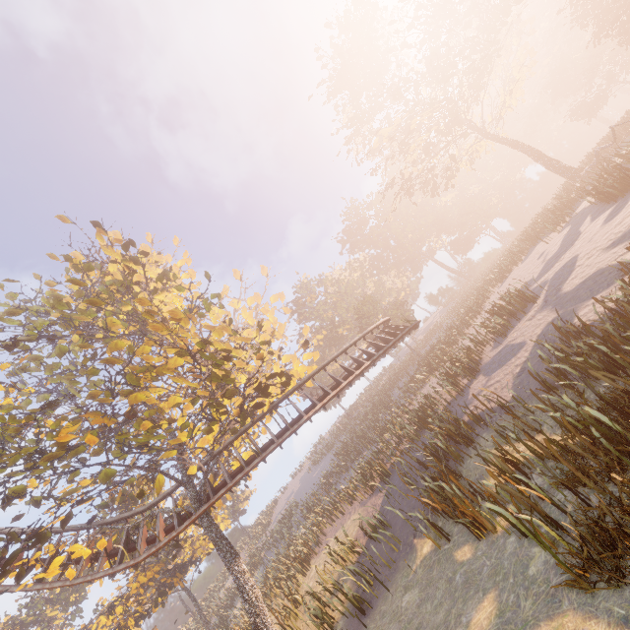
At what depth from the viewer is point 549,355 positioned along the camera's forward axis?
1081 centimetres

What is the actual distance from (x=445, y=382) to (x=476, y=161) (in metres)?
77.5

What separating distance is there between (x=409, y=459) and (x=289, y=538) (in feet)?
69.2

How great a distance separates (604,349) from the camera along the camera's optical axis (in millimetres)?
7277

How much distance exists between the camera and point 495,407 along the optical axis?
11.3 m

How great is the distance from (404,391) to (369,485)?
19037mm

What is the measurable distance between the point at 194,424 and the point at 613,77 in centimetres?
5725

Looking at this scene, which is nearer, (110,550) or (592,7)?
(110,550)

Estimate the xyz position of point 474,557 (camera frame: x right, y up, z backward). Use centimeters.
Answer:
(363, -550, -714)

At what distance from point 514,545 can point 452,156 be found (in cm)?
3030

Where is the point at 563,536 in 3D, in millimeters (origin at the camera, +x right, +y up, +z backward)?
(4069, -3634, -5156)

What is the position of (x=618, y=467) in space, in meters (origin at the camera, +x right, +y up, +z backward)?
(4.81, -2.41, -4.99)

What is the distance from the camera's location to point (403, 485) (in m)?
14.2

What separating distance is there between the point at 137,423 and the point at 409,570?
10.6 metres

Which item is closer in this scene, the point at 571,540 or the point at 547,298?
the point at 571,540

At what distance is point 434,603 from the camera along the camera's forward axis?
7.17 m

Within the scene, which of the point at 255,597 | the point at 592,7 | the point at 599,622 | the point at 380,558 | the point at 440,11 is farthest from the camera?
the point at 592,7

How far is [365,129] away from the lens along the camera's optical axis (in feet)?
107

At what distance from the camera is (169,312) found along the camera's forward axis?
32.4ft

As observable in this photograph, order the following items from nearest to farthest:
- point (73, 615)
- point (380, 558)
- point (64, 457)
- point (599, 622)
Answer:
1. point (599, 622)
2. point (380, 558)
3. point (64, 457)
4. point (73, 615)

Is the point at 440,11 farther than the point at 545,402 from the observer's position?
Yes

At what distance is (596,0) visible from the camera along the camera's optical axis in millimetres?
24969

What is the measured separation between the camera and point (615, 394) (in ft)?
21.8
